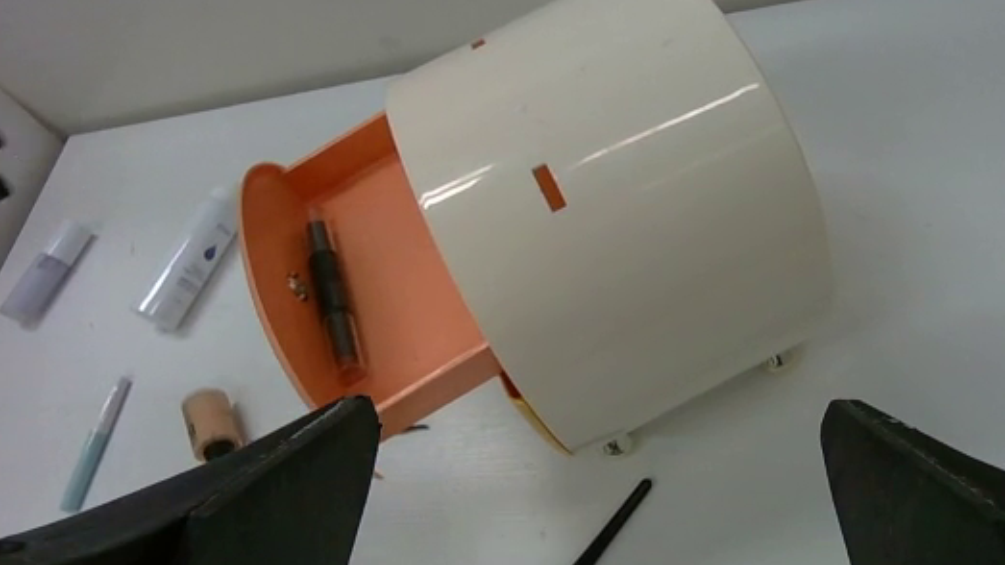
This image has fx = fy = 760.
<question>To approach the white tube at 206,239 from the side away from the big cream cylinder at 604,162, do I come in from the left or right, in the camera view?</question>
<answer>left</answer>
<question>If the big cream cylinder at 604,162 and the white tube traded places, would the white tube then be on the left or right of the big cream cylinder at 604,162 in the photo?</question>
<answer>right</answer>
